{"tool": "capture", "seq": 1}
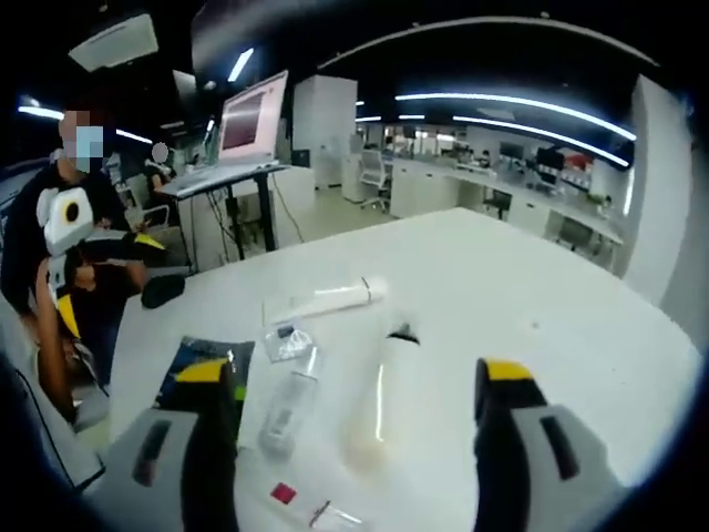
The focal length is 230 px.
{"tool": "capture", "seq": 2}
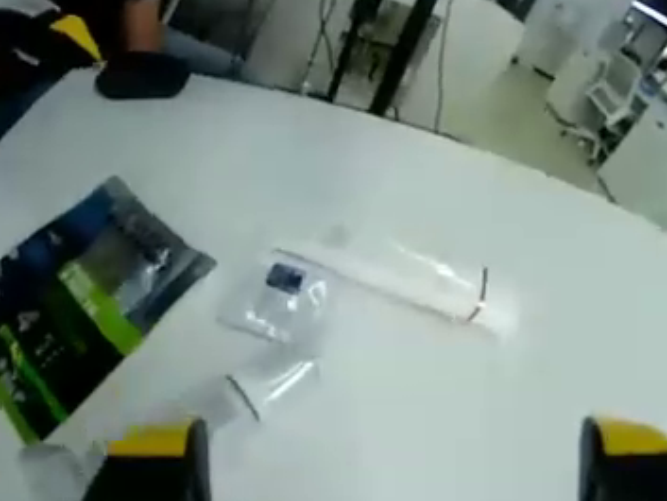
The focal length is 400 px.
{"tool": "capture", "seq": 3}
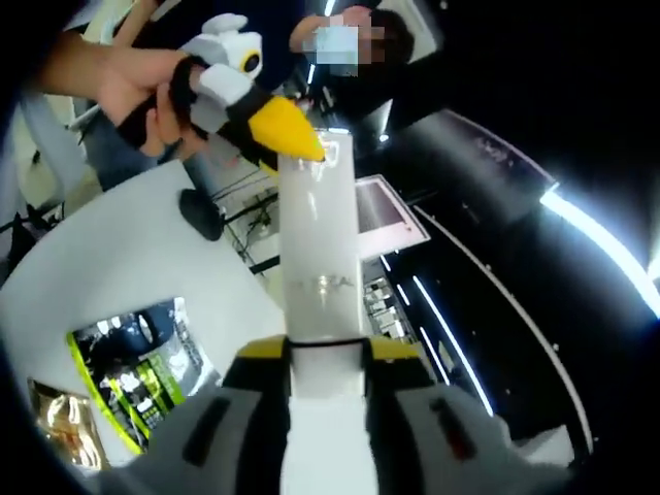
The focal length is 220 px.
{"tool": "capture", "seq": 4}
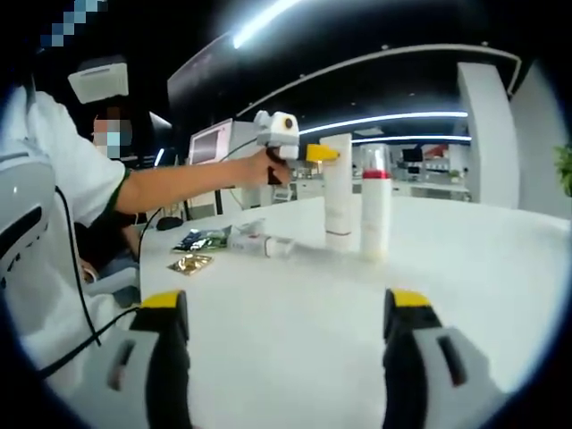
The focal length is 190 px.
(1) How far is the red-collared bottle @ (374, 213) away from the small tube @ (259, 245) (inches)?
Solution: 7.3
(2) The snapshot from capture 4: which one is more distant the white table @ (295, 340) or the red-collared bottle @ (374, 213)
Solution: red-collared bottle
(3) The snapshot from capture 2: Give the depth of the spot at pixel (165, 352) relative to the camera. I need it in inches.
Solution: 8.0
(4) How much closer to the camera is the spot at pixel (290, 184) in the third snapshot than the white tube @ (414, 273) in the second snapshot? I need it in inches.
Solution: 6.9
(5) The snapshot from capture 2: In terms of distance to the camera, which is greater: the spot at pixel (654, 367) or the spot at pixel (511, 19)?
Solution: spot at pixel (511, 19)
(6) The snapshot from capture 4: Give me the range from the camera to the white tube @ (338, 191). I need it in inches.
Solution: 10.9
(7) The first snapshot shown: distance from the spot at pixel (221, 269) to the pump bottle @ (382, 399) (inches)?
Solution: 15.4
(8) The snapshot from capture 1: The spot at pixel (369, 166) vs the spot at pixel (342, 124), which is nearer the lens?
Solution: spot at pixel (369, 166)
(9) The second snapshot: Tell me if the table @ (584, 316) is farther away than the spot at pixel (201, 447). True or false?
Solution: true
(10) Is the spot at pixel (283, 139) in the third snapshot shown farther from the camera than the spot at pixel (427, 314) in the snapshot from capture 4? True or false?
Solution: true
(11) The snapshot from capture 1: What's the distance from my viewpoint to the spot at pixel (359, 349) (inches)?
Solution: 10.6
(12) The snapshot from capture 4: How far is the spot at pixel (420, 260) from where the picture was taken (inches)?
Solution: 9.2
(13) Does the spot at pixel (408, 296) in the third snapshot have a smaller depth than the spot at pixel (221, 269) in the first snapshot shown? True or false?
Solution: false
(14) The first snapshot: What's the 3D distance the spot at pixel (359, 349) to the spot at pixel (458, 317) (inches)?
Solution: 6.3
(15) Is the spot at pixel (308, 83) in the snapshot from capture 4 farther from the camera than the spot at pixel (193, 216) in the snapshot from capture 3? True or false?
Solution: true
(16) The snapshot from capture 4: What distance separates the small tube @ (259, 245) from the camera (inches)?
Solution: 11.9
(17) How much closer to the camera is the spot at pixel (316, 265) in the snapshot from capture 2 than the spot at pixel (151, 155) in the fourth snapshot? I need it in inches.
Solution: 166.6
